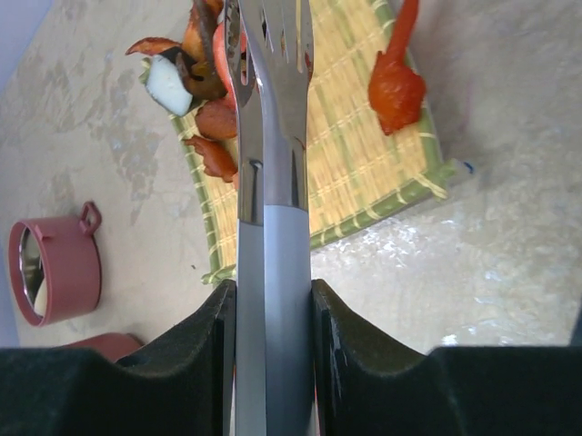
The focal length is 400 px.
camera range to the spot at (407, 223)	9.8in
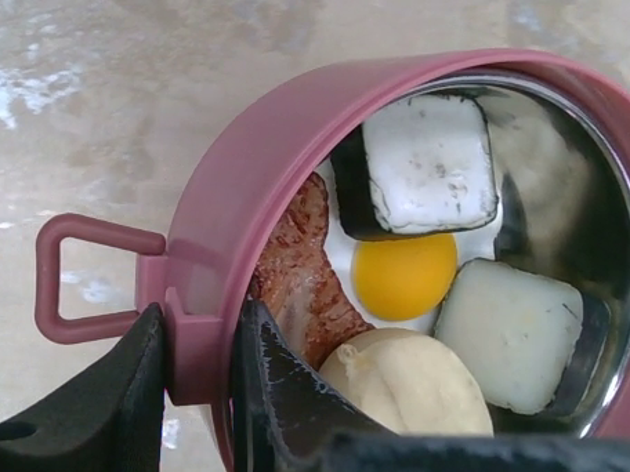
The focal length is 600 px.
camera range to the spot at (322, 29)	13.6in
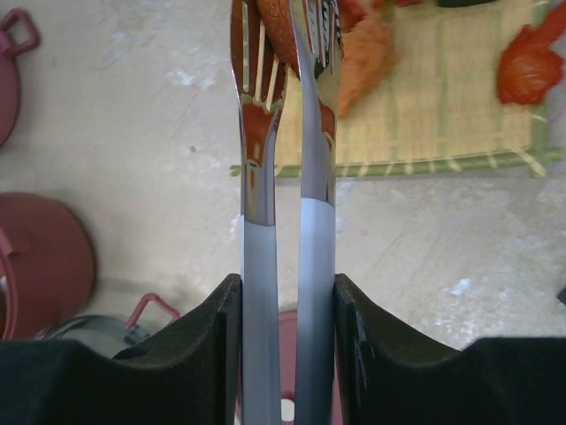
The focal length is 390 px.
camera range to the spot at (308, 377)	4.6in
